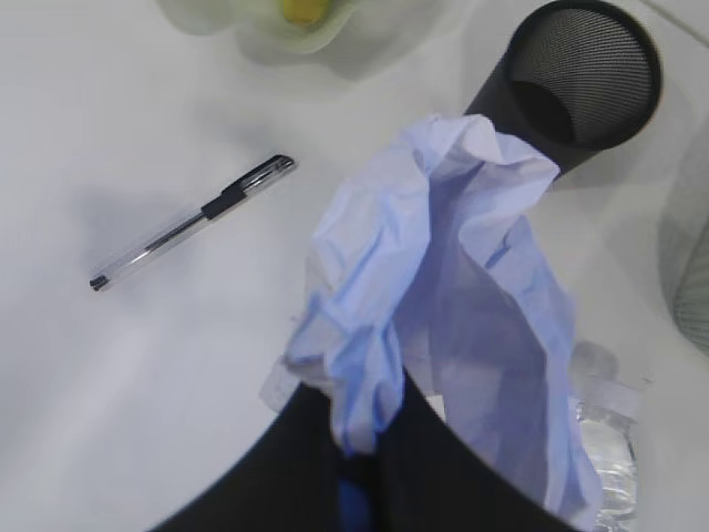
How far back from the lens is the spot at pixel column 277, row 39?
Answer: 35.3cm.
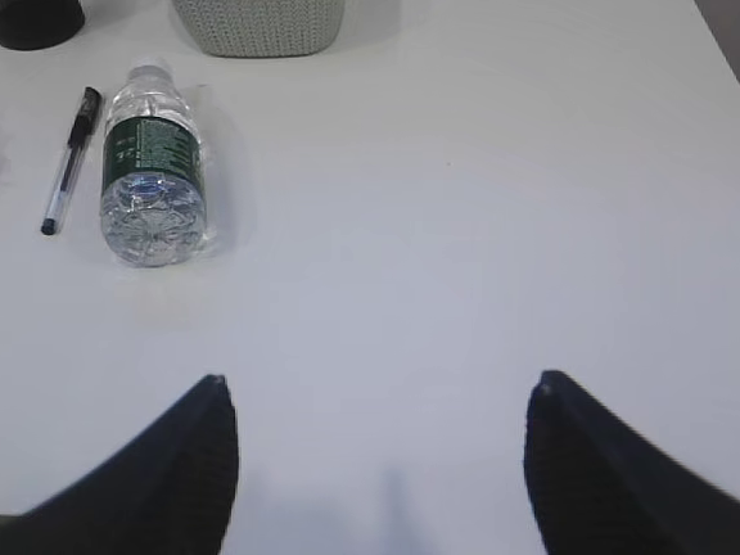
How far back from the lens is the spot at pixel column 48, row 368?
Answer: 37.3cm.
